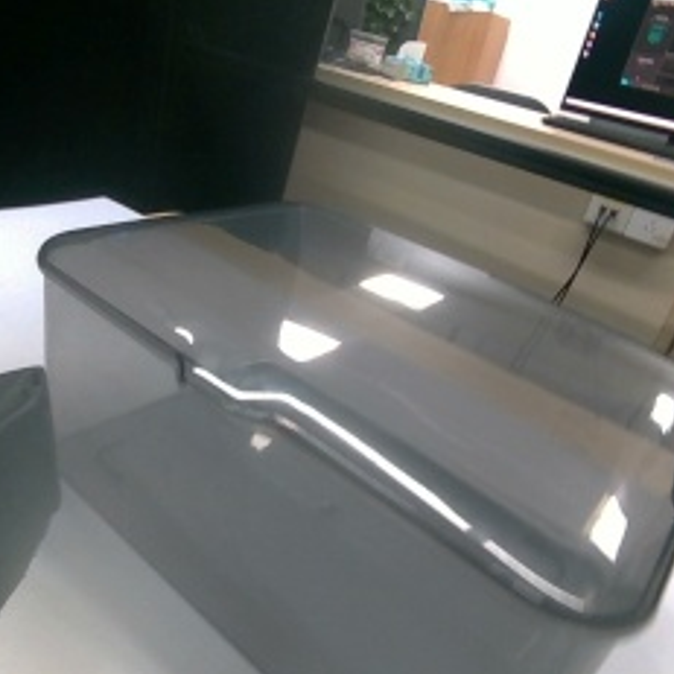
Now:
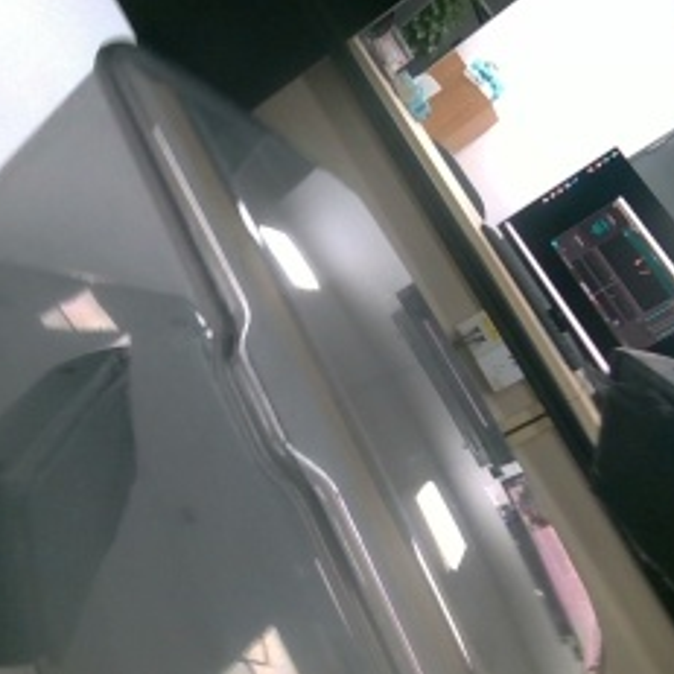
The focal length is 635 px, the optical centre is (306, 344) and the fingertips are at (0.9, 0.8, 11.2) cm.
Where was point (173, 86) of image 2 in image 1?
[106, 237]
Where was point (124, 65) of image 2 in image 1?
[52, 253]
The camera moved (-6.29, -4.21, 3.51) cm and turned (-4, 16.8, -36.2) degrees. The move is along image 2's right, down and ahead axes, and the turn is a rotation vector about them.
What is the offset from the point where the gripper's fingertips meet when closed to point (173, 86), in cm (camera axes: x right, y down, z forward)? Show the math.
Same point in image 1: (106, 237)
Lens distortion: small
Without the rotation = (106, 237) rotated by (4, -16.8, 36.2) degrees = (20, 1)
Disparity in x = 20 − 173 = -153 px
Pixels from centre = 20 − 306 = -286 px
Depth = (focal length × move right − pixels from centre × move ahead) ÷ disparity = (635 × (-6.29) − (-286) × 3.51) ÷ (-153) = (-3994.15 − (-1003.86)) ÷ (-153) = -2990.29 ÷ (-153) = 19.5 cm
Right of the camera = (x − centre x) × depth ÷ focal length = (173 − 306) × 19.5 ÷ 635 = -4.1 cm
Down from the camera = (y − centre y) × depth ÷ focal length = (86 − 344) × 19.5 ÷ 635 = -7.9 cm
From the fingertips = (right, down, depth) − fingertips = (-4.1, -7.9, 19.5) − (0.9, 0.8, 11.2) = (-5.0, -8.7, 8.3) cm
If I closed now, would that point be between the fingertips? no
